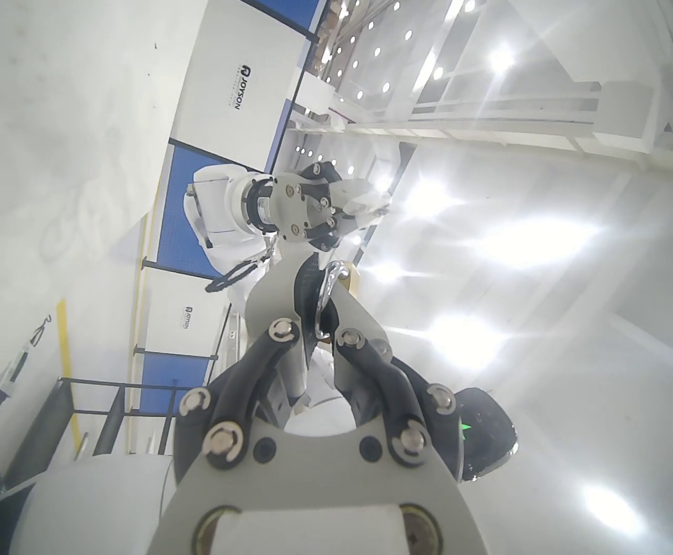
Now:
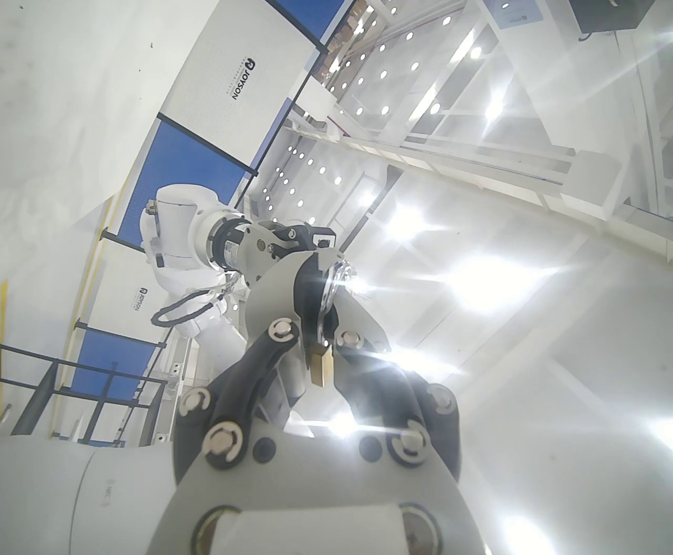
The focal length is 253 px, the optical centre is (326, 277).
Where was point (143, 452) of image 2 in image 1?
hidden
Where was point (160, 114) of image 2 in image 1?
[171, 139]
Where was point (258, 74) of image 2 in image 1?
[255, 79]
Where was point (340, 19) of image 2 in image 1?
[324, 5]
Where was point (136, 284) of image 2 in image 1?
[181, 304]
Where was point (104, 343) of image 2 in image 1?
[161, 364]
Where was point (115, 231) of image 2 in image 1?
[154, 258]
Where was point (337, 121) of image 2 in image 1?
[339, 110]
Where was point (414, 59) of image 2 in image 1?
[406, 28]
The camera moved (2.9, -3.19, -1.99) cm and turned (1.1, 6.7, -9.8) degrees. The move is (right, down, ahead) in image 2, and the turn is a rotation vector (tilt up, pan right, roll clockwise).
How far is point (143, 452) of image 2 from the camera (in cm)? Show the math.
In image 1: hidden, so can't triangulate
Depth by eye ≈ 43.4 cm
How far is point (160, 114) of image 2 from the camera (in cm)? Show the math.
In image 1: (171, 139)
Lens distortion: too large to triangulate
Depth by eye ≈ 243.9 cm
